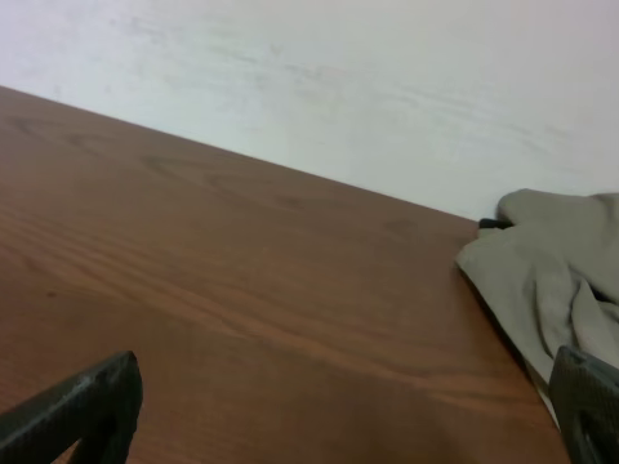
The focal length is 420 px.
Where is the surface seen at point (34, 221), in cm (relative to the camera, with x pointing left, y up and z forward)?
(25.6, 1.0, 40.9)

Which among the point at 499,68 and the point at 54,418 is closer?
the point at 54,418

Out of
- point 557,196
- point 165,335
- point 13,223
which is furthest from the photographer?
point 557,196

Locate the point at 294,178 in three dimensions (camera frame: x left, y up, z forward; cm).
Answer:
(2.0, 7.6, 59.6)

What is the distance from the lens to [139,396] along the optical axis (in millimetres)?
101

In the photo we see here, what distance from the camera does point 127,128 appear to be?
2.098 feet

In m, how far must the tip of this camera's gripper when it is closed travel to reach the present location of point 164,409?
0.213

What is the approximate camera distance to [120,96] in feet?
2.116

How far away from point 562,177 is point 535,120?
83 millimetres

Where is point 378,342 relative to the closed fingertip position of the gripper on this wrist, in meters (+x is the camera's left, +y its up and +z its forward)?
(-0.051, -0.058, 0.255)

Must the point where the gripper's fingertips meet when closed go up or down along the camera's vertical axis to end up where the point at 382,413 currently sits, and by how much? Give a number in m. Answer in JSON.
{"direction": "down", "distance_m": 0.093}

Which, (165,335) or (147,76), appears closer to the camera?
(165,335)

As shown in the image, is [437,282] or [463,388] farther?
[437,282]

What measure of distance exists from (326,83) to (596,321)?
1.339 feet

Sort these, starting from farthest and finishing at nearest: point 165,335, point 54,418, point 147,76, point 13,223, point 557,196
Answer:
point 147,76 > point 557,196 > point 13,223 > point 165,335 > point 54,418

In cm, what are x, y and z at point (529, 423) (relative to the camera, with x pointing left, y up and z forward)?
(-16.6, -14.4, 30.1)

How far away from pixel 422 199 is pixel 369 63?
0.194 meters

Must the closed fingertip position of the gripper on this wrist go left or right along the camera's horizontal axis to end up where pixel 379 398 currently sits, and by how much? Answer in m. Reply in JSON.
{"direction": "right", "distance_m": 0.044}

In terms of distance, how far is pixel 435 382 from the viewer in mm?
322

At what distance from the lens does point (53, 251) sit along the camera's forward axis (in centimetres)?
37.6

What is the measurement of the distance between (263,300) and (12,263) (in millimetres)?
204

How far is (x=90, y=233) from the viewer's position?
40.7 cm

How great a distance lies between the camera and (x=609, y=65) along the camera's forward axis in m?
0.444

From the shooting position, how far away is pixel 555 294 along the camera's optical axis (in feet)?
1.208

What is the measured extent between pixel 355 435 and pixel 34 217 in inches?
13.92

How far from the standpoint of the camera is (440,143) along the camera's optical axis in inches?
21.17

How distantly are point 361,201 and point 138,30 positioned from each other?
0.388 meters
